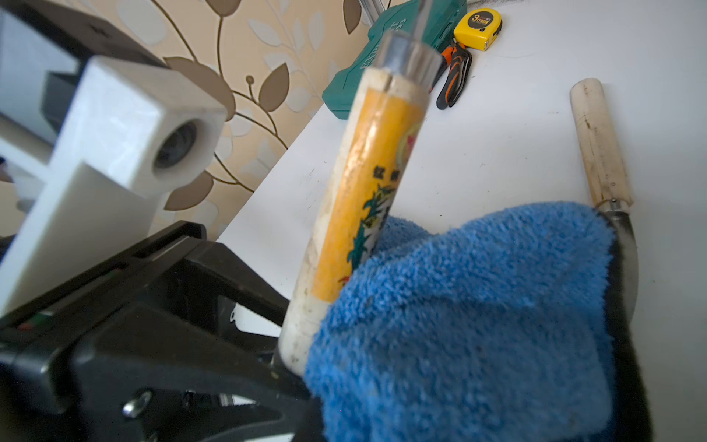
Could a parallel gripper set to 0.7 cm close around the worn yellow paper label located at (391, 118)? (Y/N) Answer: N.
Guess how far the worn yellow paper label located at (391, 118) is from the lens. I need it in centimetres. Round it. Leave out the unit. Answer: 7
